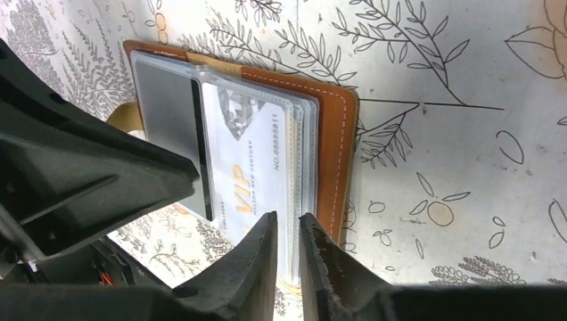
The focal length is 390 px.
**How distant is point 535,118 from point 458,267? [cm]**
About 5.8 cm

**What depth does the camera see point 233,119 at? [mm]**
About 172 mm

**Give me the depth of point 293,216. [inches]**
About 6.6 in

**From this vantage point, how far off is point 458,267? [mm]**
About 132 mm

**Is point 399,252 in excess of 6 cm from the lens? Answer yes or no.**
Yes

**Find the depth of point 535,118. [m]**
About 0.100 m

